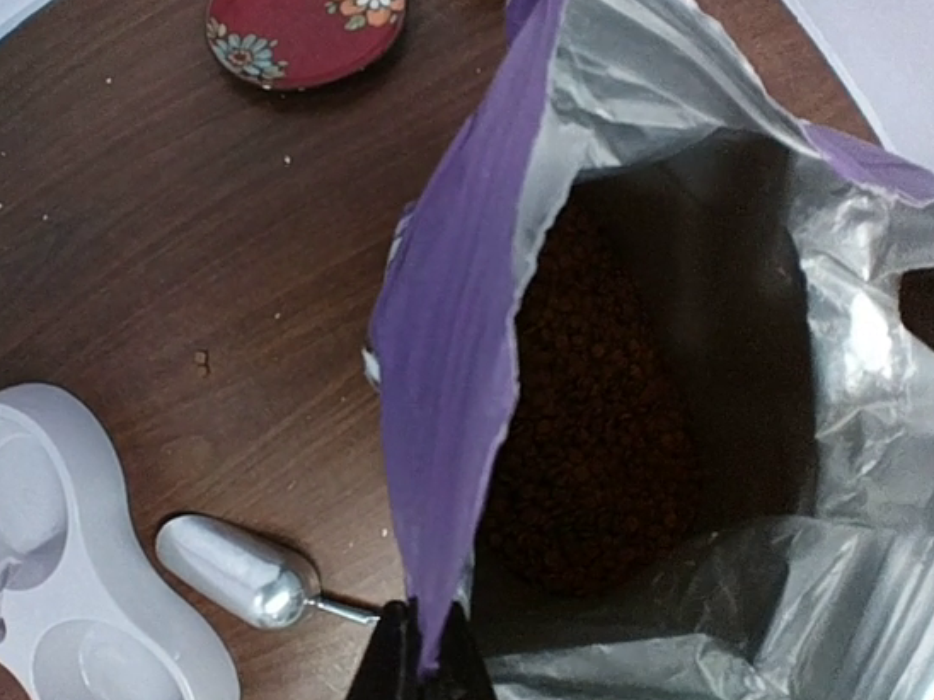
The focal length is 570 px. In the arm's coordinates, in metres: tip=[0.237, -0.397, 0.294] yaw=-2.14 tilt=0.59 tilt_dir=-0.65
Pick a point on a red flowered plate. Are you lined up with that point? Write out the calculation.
Red flowered plate: at (307, 11)
Spot straight below the gripper: (398, 480)
Gap right in the picture: about -0.077 m
Gap up in the picture: about 0.352 m
Picture right, in the arm's axes = (cos(yaw), sin(yaw)) = (cos(-2.14), sin(-2.14)) = (-0.539, -0.842)
Picture up, in the arm's axes = (-sin(yaw), cos(yaw)) = (0.842, -0.539)
Move = gap right * picture right + gap up * picture up = -0.077 * (-0.539, -0.842) + 0.352 * (0.842, -0.539) = (0.338, -0.125) m
New position = tip + move = (0.237, -0.397) + (0.338, -0.125) = (0.575, -0.522) m
Distance to move = sqrt(0.338^2 + (-0.125)^2) = 0.360 m
Lined up (within 0.02 m)? 0.360 >= 0.02, so no
